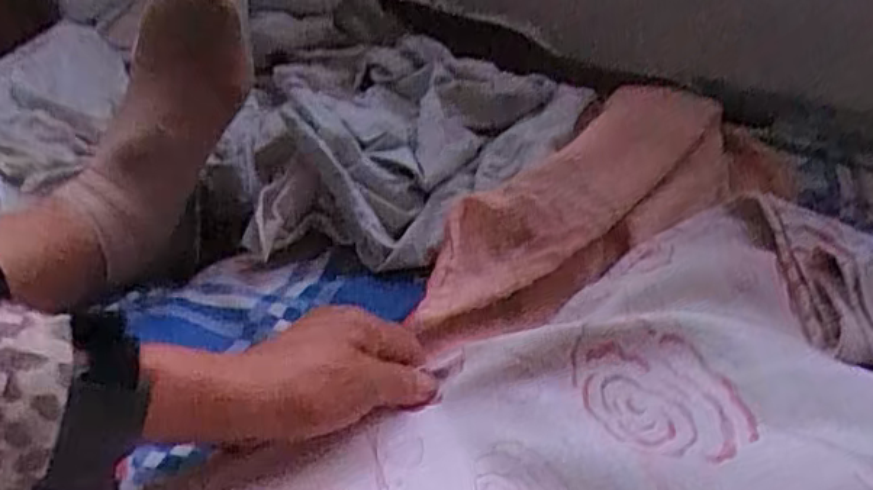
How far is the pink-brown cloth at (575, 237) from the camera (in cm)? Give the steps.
Opposite edges: (405, 324), (763, 143)
Actual size ≈ 27.3 cm
Size in the image = √((763 − 405)² + (324 − 143)²) = 401 px
Focal length ≈ 820 px
Depth = focal length × actual size / size in the image = 820 × 27.3 / 401 = 55.8 cm
